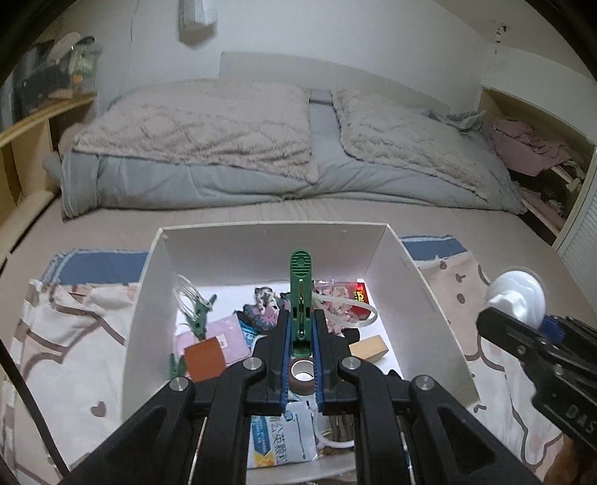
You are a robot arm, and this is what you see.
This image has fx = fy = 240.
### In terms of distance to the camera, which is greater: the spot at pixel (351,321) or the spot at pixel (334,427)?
the spot at pixel (351,321)

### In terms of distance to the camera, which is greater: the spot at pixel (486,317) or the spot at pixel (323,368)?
the spot at pixel (486,317)

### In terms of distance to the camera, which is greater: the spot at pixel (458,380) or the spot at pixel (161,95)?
the spot at pixel (161,95)

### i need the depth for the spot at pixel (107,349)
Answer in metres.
approximately 0.226 m

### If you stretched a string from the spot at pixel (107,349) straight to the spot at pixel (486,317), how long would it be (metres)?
approximately 0.410 m

